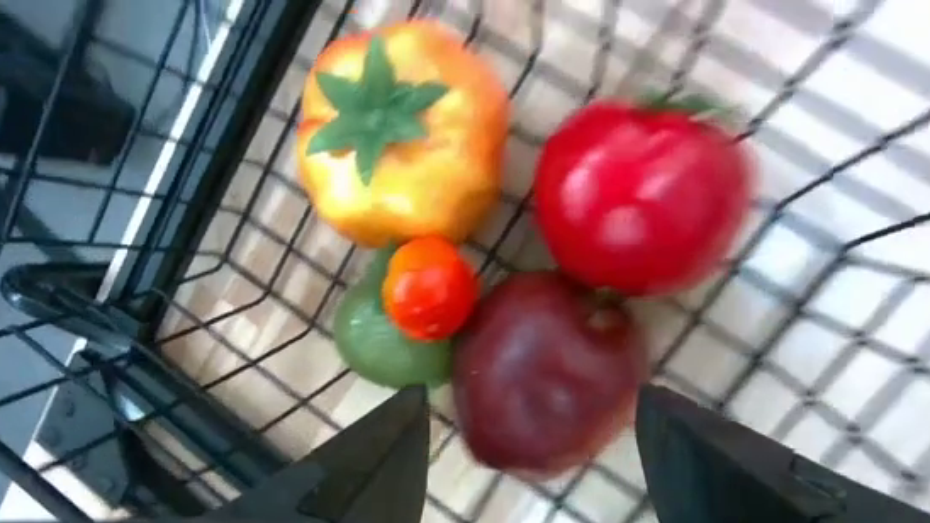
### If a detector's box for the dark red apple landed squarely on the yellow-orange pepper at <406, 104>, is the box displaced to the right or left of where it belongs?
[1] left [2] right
1

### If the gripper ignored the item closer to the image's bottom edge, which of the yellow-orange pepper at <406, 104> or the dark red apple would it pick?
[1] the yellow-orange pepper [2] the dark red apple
1

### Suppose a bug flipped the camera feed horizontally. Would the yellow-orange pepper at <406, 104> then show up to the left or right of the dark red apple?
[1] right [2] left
1

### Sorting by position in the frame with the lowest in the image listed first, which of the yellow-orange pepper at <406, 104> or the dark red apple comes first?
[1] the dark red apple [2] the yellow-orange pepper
1

